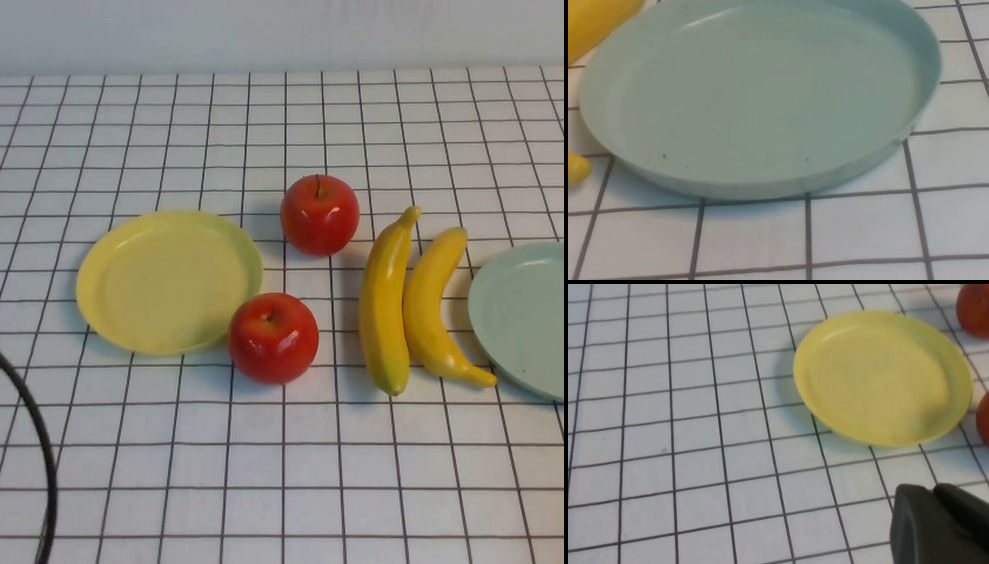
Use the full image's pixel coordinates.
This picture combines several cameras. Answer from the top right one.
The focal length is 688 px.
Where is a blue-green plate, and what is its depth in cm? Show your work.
Location: (755, 80)
Endpoints: (584, 120), (940, 55)
Apparent size = sqrt((940 - 584)^2 + (120 - 55)^2) = 362 px
Real size ≈ 18.3 cm
Depth = focal length * real size / apparent size = 688 * 18.3 / 362 = 34.8 cm
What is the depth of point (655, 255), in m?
0.288
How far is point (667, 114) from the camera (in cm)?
35.5
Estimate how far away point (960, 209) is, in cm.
30.5
